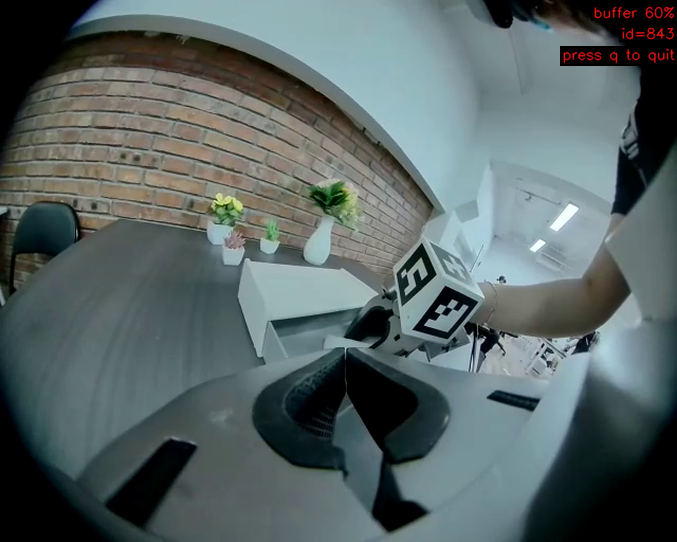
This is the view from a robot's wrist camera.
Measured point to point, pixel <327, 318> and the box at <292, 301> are 100 mm apart.
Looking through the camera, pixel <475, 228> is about 2008 mm away.
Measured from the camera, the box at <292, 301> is 204 mm away.
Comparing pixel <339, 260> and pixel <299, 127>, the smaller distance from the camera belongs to pixel <299, 127>.
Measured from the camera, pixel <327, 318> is 282 mm away.
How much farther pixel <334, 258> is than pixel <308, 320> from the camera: 579 mm.
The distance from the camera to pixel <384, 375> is 66 mm.
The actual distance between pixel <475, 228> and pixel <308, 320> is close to 2868 mm.
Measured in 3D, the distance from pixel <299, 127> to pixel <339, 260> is 629 mm.
